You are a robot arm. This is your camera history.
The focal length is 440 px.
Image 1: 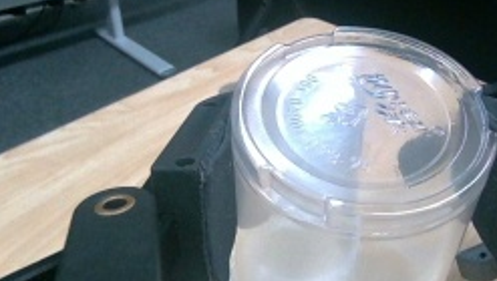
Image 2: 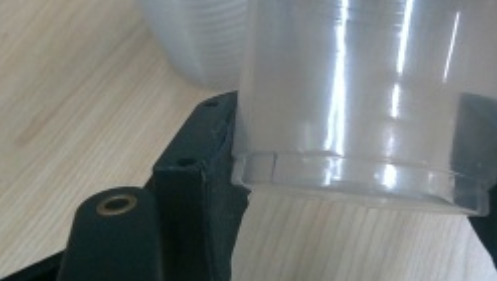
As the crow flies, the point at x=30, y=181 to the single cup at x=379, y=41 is 7.8 inches.
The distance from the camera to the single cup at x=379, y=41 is 2.9 inches.
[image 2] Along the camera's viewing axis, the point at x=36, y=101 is 9.6 inches out.
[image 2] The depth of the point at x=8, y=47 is 10.4 inches.
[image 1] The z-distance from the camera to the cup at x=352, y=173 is 3.0 inches.
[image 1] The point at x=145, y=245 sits 2.5 inches from the camera.
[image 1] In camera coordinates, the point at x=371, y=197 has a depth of 2.9 inches.
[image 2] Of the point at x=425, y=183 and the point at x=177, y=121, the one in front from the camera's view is the point at x=425, y=183.
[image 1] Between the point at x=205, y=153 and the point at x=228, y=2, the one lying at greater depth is the point at x=228, y=2.
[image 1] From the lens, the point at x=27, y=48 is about 73.7 inches away.
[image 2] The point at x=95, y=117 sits 9.2 inches from the camera.
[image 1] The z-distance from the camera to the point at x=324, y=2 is 51.7 inches.
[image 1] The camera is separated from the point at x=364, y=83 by 3.6 inches.
